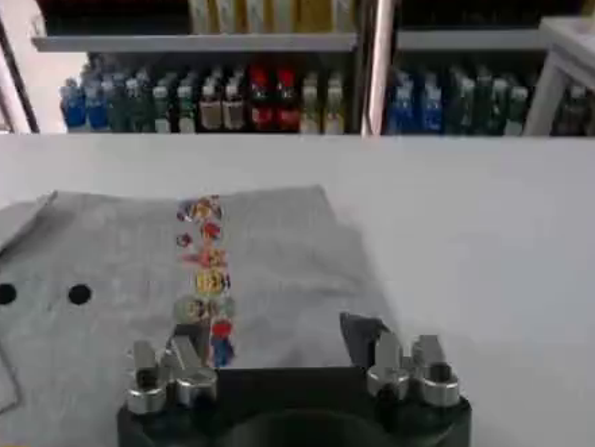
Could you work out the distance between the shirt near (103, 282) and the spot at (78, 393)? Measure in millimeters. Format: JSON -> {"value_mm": 92}
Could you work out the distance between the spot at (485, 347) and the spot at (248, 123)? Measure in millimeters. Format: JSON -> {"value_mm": 1131}
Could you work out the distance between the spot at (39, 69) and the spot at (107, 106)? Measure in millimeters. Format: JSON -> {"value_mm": 929}
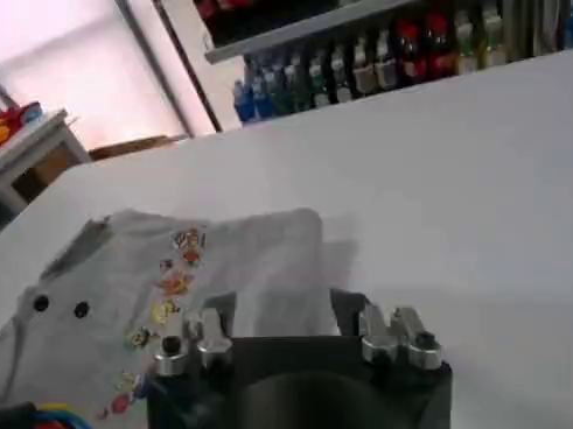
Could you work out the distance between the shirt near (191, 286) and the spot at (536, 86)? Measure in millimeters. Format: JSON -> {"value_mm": 359}
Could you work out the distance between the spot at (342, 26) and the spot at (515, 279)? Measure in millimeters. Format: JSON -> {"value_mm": 1293}
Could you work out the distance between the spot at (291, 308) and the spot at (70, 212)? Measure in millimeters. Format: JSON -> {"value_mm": 405}
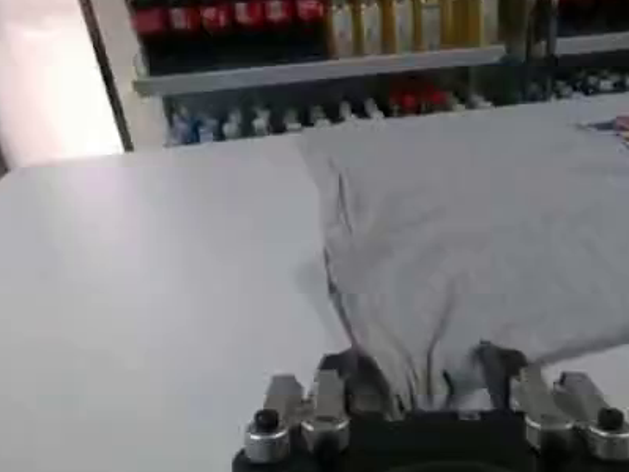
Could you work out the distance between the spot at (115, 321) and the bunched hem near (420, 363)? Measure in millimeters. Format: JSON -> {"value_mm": 163}
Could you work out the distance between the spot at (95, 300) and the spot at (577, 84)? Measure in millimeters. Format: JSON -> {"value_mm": 1497}
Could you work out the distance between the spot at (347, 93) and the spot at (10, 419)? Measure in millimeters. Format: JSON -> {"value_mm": 1362}
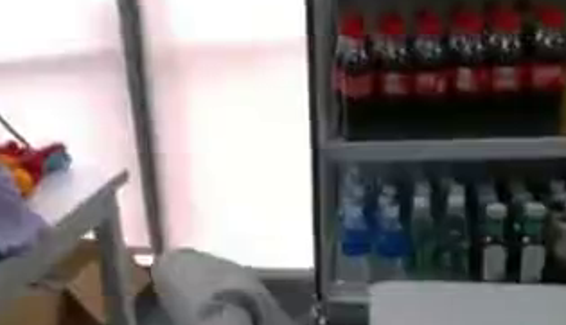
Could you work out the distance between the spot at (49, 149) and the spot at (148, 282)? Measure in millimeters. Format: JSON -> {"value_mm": 1113}
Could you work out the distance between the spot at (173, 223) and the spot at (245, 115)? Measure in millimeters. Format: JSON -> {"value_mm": 481}
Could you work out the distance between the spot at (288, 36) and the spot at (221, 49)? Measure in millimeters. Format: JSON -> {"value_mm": 216}
